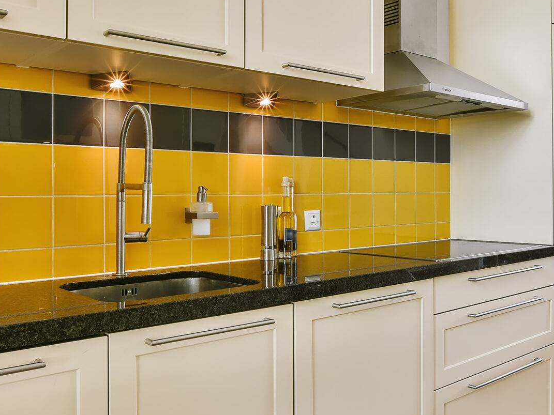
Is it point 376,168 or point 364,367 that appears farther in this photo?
point 376,168

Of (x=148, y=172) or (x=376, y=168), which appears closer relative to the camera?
(x=148, y=172)

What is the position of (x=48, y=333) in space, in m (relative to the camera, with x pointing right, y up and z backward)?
(-0.45, -0.25, -1.27)

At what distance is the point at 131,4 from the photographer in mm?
1616

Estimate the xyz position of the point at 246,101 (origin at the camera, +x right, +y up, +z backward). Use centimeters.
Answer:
(-10, 40, -226)

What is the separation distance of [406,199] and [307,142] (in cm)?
67

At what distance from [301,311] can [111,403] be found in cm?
54

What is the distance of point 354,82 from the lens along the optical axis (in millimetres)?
2109

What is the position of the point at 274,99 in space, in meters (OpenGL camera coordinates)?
(0.00, 0.41, -2.32)

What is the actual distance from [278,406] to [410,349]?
1.79 ft

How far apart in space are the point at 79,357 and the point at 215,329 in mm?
321

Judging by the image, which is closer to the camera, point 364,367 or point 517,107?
point 364,367

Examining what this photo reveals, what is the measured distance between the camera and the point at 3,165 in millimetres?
1768

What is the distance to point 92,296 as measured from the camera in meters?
1.87

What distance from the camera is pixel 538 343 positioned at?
97.5 inches

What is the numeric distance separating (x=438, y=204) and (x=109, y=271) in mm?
1727

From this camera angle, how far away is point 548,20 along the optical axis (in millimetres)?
2583

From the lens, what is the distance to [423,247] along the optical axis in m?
2.64

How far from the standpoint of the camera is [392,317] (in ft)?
6.19

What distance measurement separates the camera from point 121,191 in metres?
1.89

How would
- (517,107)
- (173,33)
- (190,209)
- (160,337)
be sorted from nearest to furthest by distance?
(160,337) < (173,33) < (190,209) < (517,107)

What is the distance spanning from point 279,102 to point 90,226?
86cm

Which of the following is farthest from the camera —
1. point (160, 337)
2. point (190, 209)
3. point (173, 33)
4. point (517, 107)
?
point (517, 107)
